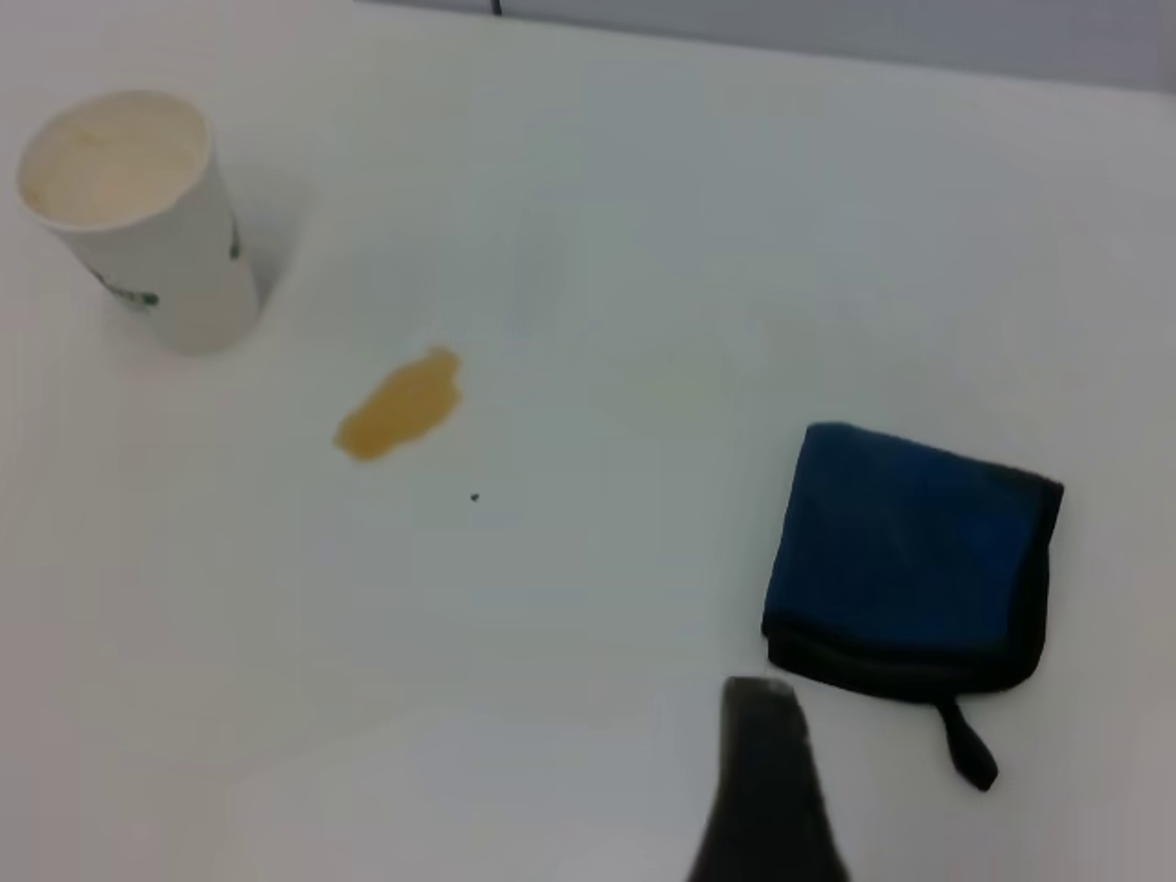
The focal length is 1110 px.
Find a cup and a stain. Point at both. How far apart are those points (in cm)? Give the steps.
Cup: pixel (116, 175), depth ~ 51.6 cm
Stain: pixel (418, 394), depth ~ 56.6 cm
Difference across the image ~ 16.2 cm
Depth difference = 56.6 - 51.6 = 5.0 cm
Total distance = sqrt(difference across the image**2 + depth difference**2) = sqrt(16.2**2 + 5.0**2) = 17.0 cm
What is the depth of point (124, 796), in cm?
46.9
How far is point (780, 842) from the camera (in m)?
0.09
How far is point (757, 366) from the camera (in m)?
0.56
